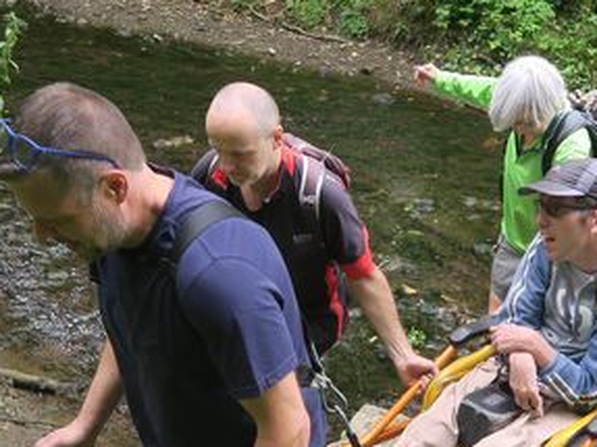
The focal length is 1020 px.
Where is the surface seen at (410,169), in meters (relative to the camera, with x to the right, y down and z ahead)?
(1.04, -0.50, 9.44)

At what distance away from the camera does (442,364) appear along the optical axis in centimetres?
460

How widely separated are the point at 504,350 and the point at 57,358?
2886 millimetres

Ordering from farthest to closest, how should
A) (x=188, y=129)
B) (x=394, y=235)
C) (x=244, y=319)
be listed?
(x=188, y=129) → (x=394, y=235) → (x=244, y=319)

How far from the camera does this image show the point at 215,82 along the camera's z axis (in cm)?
1167

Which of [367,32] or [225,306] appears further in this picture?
[367,32]

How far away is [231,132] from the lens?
3.64 metres

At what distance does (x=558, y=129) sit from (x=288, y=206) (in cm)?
136

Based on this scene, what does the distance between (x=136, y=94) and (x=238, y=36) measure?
3.40m

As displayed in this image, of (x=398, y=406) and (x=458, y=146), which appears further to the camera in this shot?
(x=458, y=146)

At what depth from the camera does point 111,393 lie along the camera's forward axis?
3.05 meters

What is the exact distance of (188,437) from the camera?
2711mm

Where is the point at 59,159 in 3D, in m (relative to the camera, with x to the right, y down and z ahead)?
(-0.51, -0.14, 2.28)

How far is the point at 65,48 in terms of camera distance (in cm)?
1251

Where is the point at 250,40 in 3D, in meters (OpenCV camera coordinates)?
(-0.62, -2.43, 13.85)

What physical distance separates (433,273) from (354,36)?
7.13 meters

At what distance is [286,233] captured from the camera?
3.94 m

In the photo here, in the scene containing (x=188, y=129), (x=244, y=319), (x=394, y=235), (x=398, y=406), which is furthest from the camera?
(x=188, y=129)

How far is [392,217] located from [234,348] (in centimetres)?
607

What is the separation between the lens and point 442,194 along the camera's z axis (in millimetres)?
8898

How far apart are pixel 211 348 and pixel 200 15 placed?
42.4 feet

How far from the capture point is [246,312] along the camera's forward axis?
7.51 ft

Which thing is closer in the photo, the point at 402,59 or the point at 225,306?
the point at 225,306
